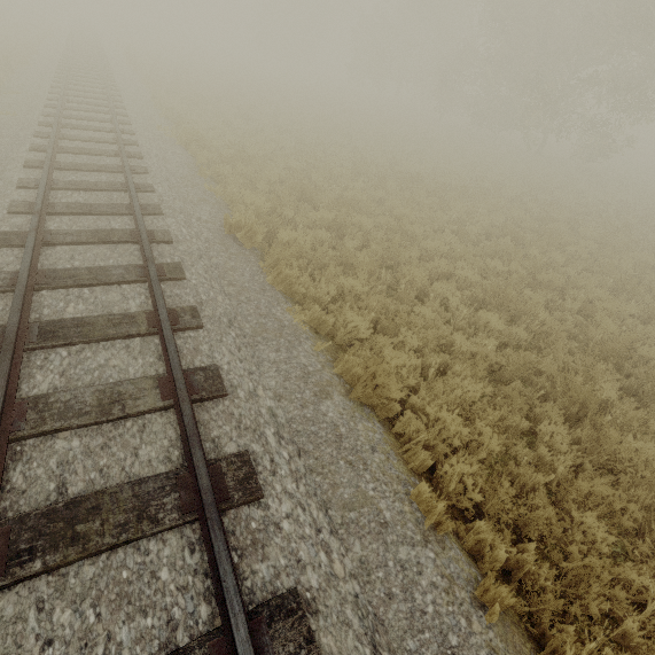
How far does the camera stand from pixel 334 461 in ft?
12.9

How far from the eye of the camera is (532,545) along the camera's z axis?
389 cm

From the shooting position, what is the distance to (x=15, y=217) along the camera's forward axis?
604 centimetres

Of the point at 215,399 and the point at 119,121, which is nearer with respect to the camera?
the point at 215,399

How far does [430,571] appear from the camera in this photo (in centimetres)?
331

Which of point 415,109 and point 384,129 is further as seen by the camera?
point 415,109

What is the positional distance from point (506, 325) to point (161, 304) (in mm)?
6584

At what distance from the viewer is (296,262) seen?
728 cm

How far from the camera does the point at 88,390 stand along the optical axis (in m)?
3.69

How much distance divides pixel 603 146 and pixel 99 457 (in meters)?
32.2

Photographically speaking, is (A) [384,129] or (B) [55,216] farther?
(A) [384,129]

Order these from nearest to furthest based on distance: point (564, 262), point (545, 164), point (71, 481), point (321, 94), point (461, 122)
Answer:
point (71, 481) → point (564, 262) → point (545, 164) → point (321, 94) → point (461, 122)

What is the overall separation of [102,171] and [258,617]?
30.8 feet

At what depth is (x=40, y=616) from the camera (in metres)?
2.38

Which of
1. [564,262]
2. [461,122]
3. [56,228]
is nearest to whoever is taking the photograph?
[56,228]

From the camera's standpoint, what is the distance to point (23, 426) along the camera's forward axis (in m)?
3.25

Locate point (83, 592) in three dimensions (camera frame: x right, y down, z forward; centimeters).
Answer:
(-169, 183, 252)

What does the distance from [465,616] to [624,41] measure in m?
30.9

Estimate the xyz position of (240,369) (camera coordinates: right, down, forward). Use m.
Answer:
(-1.08, 0.52, 4.48)

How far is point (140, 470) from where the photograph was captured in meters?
3.25

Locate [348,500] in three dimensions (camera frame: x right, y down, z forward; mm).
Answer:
(194, 1683, 3628)
